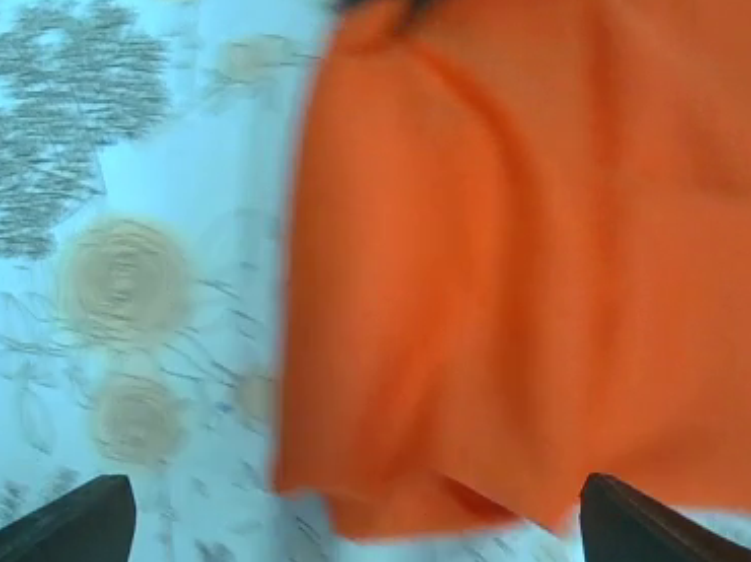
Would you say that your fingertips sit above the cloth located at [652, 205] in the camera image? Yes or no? No.
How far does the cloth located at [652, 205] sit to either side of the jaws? 0.086 m right.
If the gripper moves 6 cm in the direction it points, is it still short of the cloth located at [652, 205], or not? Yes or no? Yes.
